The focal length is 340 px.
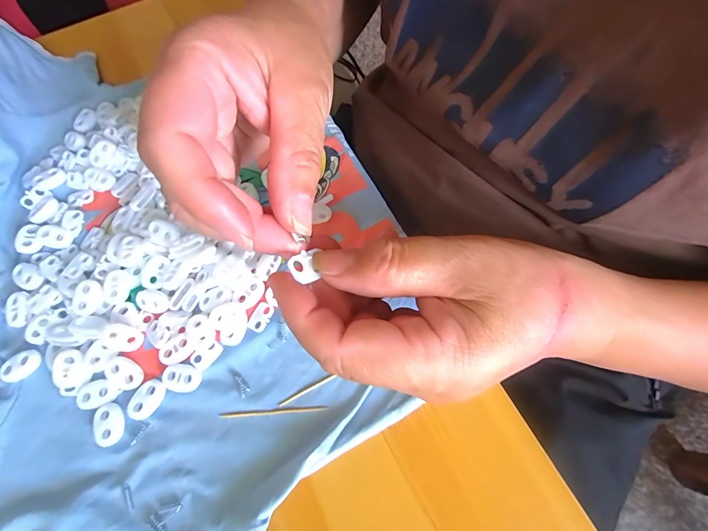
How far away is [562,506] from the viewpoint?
0.177 meters

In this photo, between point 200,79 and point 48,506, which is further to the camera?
point 48,506

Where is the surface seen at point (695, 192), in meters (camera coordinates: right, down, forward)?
(0.137, -0.029, 0.138)

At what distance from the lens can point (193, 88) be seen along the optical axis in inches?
4.27

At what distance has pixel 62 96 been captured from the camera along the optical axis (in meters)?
0.294

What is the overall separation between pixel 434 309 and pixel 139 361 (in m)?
0.184

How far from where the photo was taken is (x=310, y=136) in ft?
0.444

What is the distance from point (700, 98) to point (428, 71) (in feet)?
0.409

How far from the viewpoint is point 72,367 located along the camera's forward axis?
0.203 metres

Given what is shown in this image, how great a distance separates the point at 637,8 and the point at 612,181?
0.209ft

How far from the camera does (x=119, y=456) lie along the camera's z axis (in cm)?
19.0

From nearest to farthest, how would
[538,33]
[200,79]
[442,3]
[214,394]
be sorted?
[200,79]
[538,33]
[442,3]
[214,394]

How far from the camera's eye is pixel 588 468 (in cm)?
26.9

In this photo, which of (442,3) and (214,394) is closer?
(442,3)

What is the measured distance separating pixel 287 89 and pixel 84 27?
0.350 metres

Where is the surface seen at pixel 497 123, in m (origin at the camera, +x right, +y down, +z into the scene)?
(0.073, -0.072, 0.174)

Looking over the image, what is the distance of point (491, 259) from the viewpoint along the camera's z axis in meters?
0.124

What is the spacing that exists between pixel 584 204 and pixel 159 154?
18.4 cm

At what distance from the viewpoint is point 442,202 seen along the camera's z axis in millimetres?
232

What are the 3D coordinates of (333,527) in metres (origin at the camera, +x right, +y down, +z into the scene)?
(-0.011, 0.135, 0.177)

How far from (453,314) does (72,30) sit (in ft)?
1.469

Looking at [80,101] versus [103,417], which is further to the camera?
[80,101]

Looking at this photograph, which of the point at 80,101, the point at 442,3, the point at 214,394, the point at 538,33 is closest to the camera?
the point at 538,33
